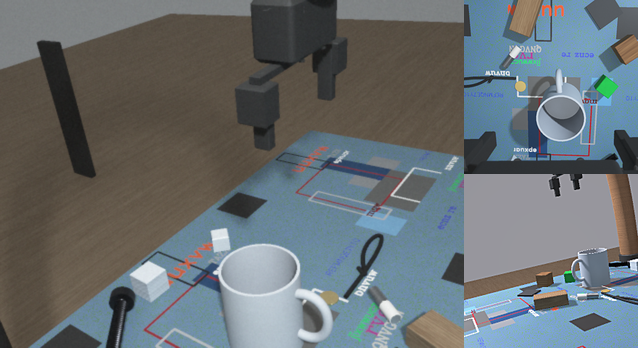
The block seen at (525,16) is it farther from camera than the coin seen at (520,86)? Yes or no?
no
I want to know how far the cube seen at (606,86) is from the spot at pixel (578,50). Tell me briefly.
0.090 m
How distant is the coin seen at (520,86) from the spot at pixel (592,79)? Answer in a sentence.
They're about 0.152 m apart.
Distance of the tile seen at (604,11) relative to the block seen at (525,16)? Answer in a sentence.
The distance is about 0.148 m.
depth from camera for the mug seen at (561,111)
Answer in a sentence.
It's about 0.441 m away.
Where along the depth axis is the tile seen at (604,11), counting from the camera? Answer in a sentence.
That's 0.386 m.
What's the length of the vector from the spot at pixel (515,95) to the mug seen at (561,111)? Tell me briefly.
Roughly 0.104 m.
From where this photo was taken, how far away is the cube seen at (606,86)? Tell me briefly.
0.393 m from the camera.
